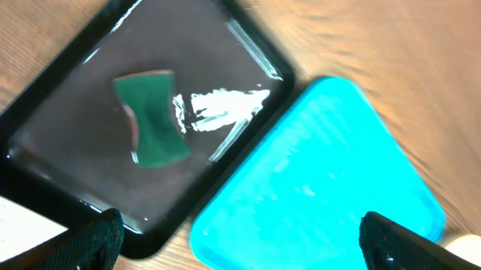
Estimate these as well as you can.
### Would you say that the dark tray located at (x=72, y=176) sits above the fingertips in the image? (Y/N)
Y.

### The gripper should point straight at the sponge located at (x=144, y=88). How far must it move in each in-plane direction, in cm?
left 8.9 / up 1.2

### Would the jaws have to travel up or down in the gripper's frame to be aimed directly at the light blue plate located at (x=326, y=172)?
down

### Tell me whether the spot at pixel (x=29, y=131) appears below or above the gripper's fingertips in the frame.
Above.

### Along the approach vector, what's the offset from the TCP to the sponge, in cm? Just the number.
15.2

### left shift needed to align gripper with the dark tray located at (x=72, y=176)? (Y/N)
Y.

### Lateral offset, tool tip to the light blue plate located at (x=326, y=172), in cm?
right 12.4

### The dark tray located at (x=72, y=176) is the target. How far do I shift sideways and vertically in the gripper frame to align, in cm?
left 17.4 / down 7.6

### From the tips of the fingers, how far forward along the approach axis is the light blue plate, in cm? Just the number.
22.5

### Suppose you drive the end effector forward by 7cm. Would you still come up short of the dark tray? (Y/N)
Y.

